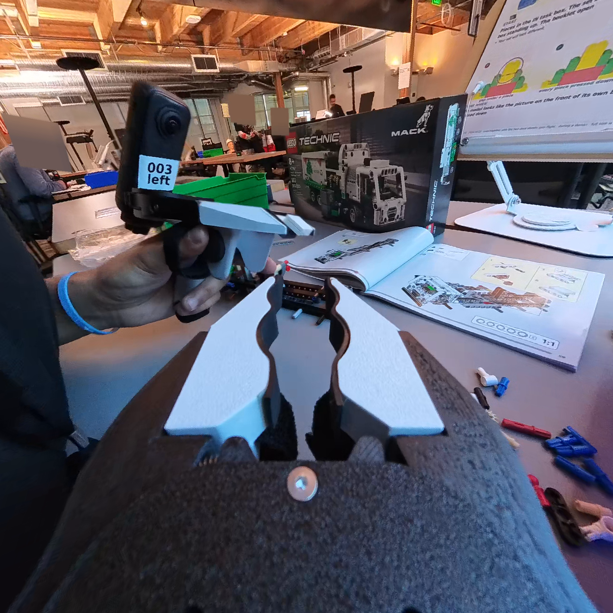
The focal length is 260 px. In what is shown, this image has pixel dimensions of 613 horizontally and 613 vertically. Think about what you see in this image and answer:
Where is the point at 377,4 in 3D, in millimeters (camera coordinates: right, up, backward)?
(1310, 5598, -4765)

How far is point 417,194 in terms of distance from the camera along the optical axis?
0.391m

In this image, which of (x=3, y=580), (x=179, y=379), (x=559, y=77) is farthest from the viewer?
(x=559, y=77)

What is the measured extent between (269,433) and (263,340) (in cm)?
11.3

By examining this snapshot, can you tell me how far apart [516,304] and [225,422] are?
0.309 meters

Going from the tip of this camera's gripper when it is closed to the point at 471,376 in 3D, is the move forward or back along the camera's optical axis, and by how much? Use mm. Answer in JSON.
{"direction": "forward", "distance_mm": 51}

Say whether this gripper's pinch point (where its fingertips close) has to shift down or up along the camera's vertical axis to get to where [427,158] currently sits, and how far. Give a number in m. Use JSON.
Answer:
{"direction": "up", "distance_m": 0.191}

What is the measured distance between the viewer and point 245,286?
0.328m

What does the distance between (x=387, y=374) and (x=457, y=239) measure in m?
0.422

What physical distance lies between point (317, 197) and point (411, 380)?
0.557 metres

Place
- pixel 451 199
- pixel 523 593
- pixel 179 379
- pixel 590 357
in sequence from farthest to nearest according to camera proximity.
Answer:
pixel 451 199
pixel 590 357
pixel 179 379
pixel 523 593

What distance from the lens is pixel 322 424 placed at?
0.186m

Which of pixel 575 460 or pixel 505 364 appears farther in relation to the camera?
pixel 505 364

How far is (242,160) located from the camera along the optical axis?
3.209 m

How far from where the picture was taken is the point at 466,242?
40.4cm

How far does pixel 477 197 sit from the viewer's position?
1236 mm

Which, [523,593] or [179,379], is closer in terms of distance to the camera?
[523,593]

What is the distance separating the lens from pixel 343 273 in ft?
1.080

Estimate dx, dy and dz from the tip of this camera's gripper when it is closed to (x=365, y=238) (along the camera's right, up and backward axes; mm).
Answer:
(105, 106, -306)

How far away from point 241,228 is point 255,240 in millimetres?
63

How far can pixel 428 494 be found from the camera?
0.048m

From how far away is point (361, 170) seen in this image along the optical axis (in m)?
0.448

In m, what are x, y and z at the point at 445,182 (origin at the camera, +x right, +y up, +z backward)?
(0.211, 0.188, -0.391)

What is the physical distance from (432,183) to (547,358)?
279mm

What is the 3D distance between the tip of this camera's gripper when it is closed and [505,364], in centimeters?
18.3

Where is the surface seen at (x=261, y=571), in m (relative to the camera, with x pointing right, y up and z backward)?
(-0.007, -0.041, -0.040)

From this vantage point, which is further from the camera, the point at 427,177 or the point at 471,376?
the point at 427,177
